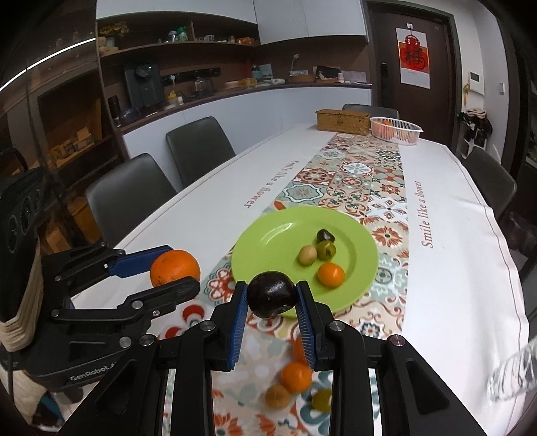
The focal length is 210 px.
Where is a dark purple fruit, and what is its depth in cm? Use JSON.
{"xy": [272, 294], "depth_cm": 10.8}
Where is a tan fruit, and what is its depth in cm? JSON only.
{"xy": [278, 396], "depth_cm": 15.1}
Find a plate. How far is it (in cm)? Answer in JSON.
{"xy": [272, 248], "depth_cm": 33.6}
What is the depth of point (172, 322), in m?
0.251
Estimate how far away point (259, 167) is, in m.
0.626
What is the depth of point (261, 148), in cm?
77.9
